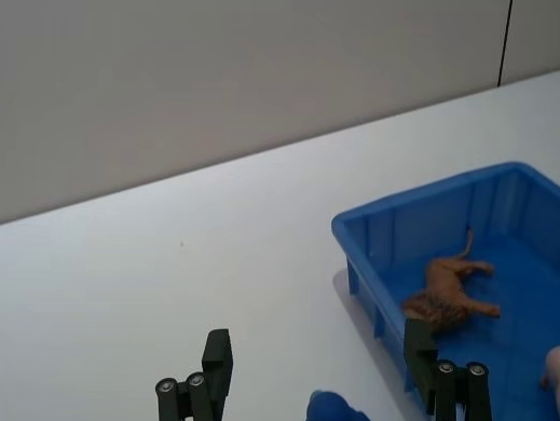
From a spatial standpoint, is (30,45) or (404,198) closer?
(404,198)

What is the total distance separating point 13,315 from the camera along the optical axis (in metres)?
0.384

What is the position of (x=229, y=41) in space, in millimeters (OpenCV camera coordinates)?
(-58, -192, 478)

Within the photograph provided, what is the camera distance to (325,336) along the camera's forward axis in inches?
13.04

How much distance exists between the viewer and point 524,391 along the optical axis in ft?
0.902

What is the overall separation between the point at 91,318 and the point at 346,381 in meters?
0.222

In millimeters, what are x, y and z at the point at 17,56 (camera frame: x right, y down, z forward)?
(-263, -154, 426)

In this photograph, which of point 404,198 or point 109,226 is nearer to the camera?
point 404,198

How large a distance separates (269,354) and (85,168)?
33.3 cm

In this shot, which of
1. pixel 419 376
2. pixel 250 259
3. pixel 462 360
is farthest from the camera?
pixel 250 259

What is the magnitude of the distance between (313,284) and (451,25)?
0.404 m

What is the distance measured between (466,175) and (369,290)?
0.143 m

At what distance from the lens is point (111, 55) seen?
1.484 feet

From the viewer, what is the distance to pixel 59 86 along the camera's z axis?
0.454 meters

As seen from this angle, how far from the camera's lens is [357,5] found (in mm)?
495

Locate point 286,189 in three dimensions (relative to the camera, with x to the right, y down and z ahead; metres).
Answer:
(0.008, -0.024, 0.491)

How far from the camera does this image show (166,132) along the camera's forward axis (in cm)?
51.7

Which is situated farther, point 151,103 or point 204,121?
point 204,121

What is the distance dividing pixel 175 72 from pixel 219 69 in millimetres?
51

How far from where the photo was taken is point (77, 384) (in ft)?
1.065

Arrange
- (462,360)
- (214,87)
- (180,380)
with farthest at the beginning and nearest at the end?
1. (214,87)
2. (180,380)
3. (462,360)

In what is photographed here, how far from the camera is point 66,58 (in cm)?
44.2

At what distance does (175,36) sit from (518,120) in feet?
1.450
